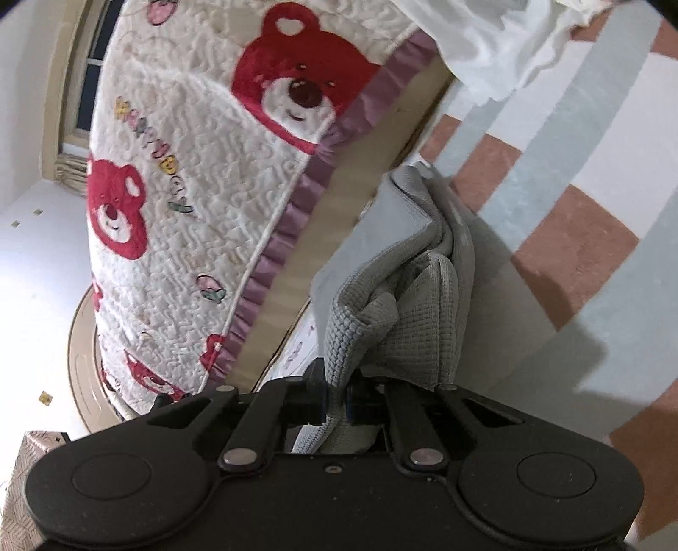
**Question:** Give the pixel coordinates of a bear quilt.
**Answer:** column 203, row 178

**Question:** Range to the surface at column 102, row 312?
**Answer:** Its depth is about 0.741 metres.

